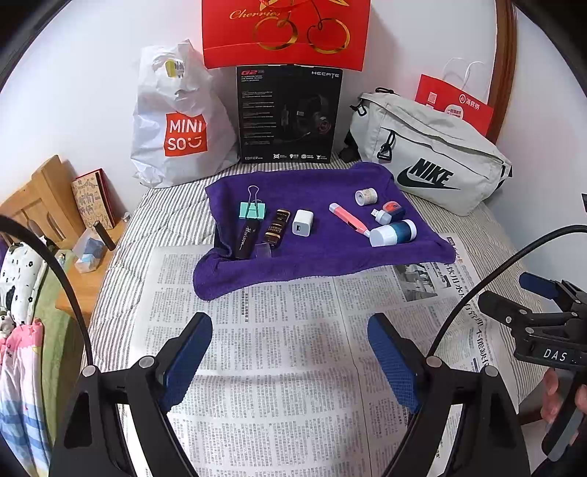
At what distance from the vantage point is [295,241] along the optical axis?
1.101 feet

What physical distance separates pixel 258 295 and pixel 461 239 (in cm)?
41.2

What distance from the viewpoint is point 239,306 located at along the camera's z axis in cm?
27.1

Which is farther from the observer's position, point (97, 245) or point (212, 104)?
point (97, 245)

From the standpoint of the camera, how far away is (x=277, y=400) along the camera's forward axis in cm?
19.5

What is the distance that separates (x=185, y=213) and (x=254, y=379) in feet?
1.029

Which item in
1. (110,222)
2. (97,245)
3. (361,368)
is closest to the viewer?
(361,368)

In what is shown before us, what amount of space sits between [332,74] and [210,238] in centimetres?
39.4

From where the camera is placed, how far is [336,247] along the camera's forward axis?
33.0cm

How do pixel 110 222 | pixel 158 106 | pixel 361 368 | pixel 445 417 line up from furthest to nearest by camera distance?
pixel 110 222 > pixel 158 106 > pixel 361 368 > pixel 445 417

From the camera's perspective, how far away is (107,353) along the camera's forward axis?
20.5 cm

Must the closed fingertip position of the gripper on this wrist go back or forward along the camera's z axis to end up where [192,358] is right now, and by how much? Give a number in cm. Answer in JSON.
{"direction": "back", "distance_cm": 4.7}

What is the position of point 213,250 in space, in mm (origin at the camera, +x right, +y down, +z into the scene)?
(-97, -5, 274)

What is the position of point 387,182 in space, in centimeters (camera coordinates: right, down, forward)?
(19.8, -14.5, 40.8)

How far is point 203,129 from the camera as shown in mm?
336

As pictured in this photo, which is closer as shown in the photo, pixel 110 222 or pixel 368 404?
pixel 368 404

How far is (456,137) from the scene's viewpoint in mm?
337

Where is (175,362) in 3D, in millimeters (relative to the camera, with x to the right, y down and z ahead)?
(-43, 40, 69)

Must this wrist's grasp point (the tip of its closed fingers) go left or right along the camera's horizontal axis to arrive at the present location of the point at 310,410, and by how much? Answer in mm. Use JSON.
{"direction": "right", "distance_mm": 22}

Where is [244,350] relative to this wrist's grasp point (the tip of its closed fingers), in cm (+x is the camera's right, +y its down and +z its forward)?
(-5.1, 7.2, 10.3)

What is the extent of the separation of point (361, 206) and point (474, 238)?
0.912ft

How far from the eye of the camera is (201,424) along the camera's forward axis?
171 millimetres

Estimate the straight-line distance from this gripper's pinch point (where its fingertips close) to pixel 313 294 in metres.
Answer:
0.159

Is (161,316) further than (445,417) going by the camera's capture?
Yes

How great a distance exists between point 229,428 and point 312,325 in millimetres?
153

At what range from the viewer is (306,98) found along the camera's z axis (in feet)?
1.247

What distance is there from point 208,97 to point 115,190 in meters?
0.537
